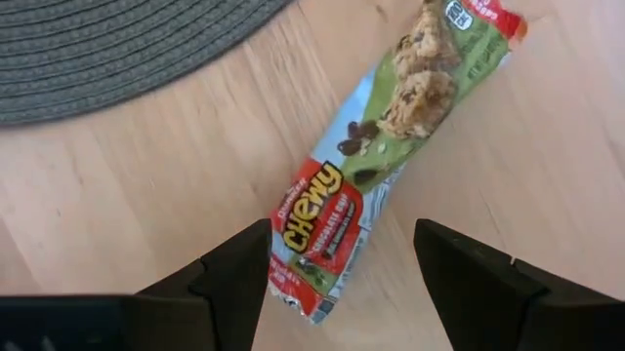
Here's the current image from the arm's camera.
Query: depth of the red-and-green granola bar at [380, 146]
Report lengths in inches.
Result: 4.1 inches
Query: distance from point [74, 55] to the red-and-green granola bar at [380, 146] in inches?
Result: 4.6 inches
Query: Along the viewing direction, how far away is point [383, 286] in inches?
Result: 4.8 inches
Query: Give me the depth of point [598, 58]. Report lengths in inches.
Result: 4.8 inches
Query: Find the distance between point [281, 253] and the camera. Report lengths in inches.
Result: 4.2 inches
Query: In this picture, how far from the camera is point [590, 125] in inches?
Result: 4.9 inches
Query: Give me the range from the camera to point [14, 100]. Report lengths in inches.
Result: 4.5 inches
